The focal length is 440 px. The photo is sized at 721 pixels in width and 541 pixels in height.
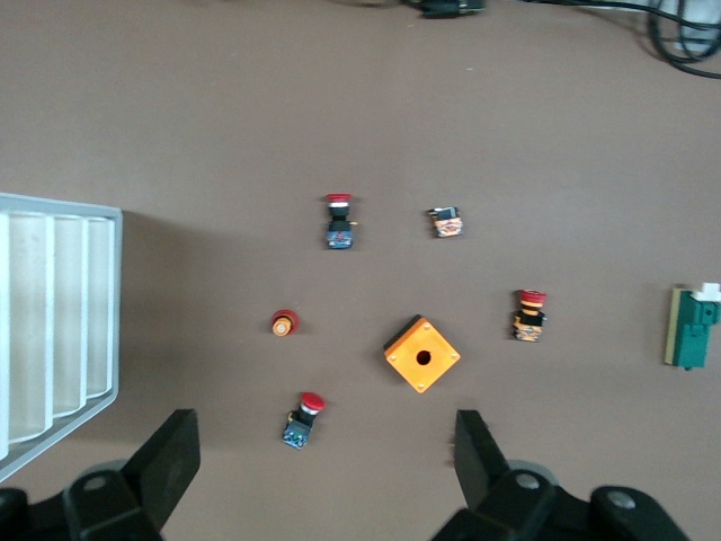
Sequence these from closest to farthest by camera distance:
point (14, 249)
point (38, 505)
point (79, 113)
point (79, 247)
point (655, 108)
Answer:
1. point (38, 505)
2. point (14, 249)
3. point (79, 247)
4. point (79, 113)
5. point (655, 108)

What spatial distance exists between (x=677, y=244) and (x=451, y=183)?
37.5 centimetres

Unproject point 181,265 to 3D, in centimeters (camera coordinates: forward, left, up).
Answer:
(64.5, 26.9, 1.5)

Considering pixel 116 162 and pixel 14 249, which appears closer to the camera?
pixel 14 249

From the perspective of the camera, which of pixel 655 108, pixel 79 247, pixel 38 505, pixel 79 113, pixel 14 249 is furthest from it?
pixel 655 108

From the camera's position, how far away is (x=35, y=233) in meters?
0.484

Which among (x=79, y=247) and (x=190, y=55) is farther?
(x=190, y=55)

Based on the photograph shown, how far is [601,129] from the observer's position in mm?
659

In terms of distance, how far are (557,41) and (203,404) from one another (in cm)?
76.2

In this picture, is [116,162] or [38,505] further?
[116,162]

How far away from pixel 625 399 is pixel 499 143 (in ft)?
1.501

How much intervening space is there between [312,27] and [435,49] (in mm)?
181

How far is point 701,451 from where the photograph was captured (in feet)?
2.346

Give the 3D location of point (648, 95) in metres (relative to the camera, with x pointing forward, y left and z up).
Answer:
(0.657, -0.432, 0.274)

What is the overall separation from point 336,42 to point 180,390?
56.6 cm

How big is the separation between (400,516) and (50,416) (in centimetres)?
51.9

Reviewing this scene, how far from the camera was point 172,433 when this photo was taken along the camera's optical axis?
0.434ft

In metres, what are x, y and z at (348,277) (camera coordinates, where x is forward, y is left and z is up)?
(0.659, 0.023, -0.003)

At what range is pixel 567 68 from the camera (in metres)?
0.647

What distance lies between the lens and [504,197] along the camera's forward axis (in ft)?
2.168

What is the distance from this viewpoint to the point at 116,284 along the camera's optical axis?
2.091ft

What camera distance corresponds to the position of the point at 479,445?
12.5cm

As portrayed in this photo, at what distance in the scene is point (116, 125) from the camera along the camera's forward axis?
623 millimetres
